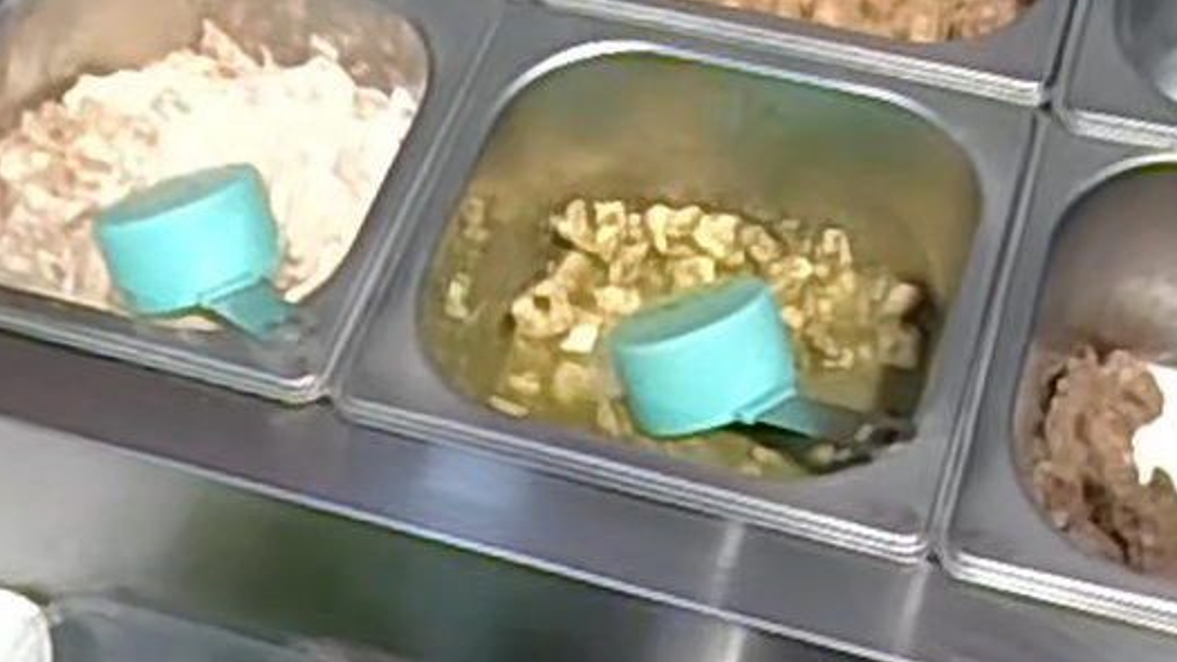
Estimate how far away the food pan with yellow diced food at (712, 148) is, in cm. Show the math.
Edges: (416, 213), (977, 350)
Real span: about 18.0 cm
Span in the image = sqrt((977 - 416)^2 + (350 - 213)^2) = 577 px
Focal length: about 1740 px
Depth = focal length * real span / span in the image = 1740 * 18.0 / 577 = 54.3 cm
